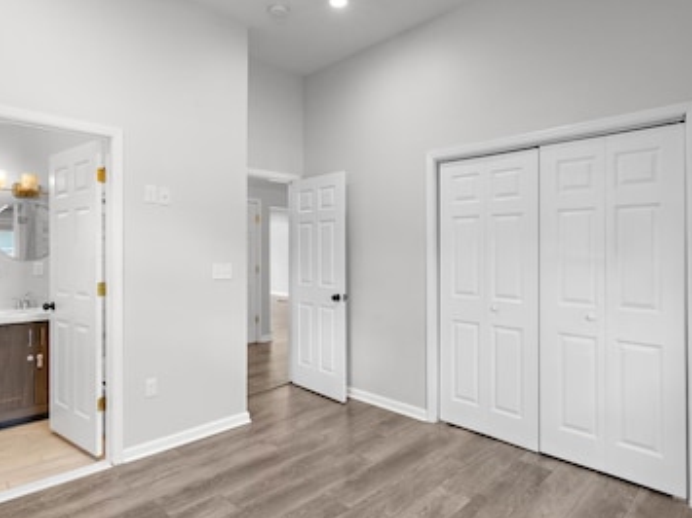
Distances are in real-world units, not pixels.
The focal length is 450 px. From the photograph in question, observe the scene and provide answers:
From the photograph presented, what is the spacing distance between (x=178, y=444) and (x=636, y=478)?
2.84m

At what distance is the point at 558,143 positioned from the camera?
9.65 ft

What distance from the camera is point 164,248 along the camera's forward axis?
307cm

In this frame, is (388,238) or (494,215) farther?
(388,238)

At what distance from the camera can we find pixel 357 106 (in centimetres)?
406

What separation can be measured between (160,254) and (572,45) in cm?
296

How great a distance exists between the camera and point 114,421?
2.81m

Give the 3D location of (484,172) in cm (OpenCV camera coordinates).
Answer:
(99, -63, 329)

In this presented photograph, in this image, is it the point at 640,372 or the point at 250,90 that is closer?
the point at 640,372

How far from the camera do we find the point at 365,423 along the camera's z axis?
352 cm

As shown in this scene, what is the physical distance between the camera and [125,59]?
2.89m

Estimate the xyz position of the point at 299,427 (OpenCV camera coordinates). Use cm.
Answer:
(-36, 127, 343)

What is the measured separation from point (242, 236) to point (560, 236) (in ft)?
7.42

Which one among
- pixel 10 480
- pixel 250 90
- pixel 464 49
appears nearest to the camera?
pixel 10 480

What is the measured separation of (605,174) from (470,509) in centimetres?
206

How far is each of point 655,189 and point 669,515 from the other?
1.71m

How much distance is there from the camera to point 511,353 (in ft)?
10.4

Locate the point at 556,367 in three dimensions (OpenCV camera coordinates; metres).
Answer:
(1.35, 0.70, 2.96)

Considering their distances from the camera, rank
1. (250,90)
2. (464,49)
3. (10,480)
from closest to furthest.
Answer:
(10,480) < (464,49) < (250,90)

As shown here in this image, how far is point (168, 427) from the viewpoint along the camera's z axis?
10.1ft

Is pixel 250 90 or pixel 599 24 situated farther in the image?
pixel 250 90

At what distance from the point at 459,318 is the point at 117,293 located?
2379mm

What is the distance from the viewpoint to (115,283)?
9.28ft
